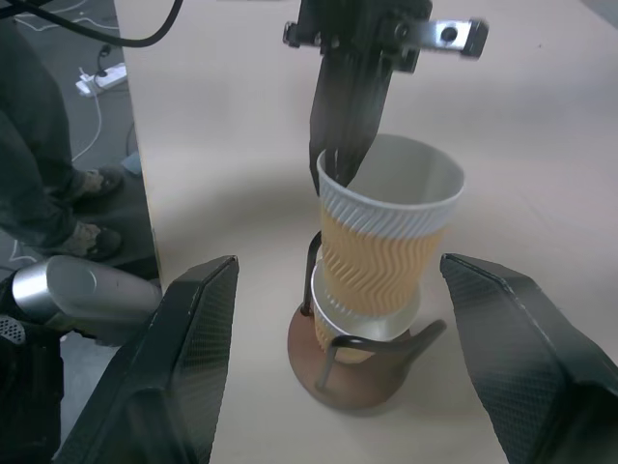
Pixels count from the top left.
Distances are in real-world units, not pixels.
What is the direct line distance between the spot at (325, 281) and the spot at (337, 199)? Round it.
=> 7 cm
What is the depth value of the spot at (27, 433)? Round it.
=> 35 cm
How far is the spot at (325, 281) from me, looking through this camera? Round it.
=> 23 cm
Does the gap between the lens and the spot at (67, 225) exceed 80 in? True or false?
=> false
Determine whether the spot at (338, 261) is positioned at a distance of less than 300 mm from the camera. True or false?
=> true
